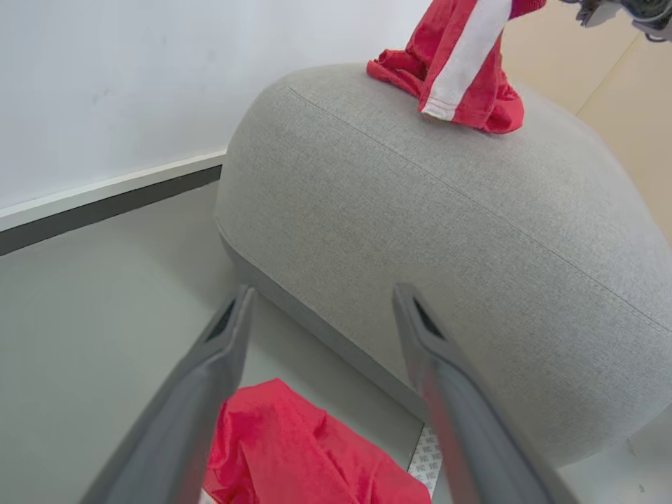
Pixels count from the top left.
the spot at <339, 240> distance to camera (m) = 0.375
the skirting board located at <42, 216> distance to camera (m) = 0.448
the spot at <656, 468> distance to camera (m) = 0.605
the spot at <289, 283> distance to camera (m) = 0.438
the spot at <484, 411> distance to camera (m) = 0.065
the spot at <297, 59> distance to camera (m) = 0.736
